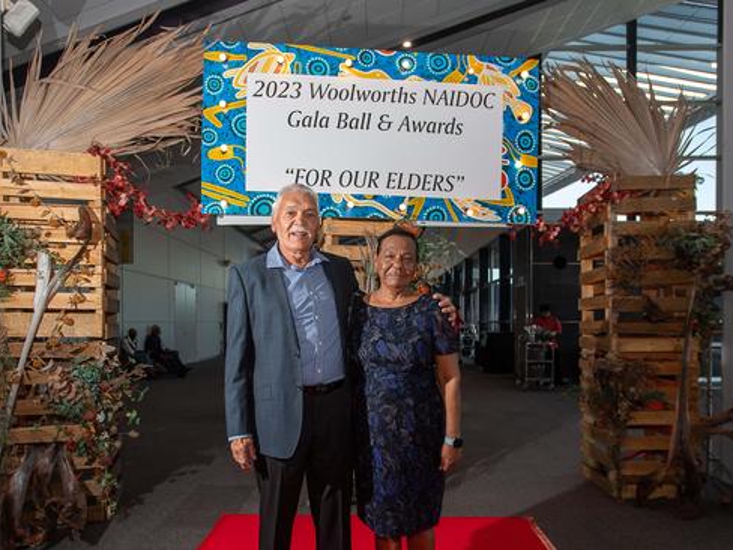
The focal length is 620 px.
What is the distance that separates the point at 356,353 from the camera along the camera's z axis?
2.10 m

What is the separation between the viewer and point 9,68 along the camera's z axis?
6303mm

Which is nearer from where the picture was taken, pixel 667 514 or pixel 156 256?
pixel 667 514

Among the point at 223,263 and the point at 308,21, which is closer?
the point at 308,21

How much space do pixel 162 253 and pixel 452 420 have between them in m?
12.6

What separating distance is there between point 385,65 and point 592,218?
1826 millimetres

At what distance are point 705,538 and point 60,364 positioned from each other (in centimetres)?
358

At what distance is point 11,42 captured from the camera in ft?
18.8

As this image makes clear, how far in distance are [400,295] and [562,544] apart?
1956 mm

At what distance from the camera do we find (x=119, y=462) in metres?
3.80

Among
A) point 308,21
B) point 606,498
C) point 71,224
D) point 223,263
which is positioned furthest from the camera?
point 223,263

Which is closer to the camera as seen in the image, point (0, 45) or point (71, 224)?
point (71, 224)

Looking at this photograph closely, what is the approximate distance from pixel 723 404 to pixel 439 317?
3.15 m

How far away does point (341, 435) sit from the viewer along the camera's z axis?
202 centimetres

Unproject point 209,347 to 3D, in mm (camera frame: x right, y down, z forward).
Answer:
(-4537, 2103, 17779)

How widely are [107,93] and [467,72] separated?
6.66 ft

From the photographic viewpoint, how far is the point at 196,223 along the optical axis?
143 inches

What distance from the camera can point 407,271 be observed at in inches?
83.0

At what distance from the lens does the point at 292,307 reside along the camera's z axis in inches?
80.3

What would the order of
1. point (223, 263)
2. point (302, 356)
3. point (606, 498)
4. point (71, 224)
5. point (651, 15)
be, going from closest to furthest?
point (302, 356) → point (71, 224) → point (606, 498) → point (651, 15) → point (223, 263)

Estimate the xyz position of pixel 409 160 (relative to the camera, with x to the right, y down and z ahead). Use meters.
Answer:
(0.24, -0.65, 3.53)

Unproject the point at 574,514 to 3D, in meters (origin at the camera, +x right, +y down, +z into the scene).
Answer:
(1.25, 1.44, 3.75)

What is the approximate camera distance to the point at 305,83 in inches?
136
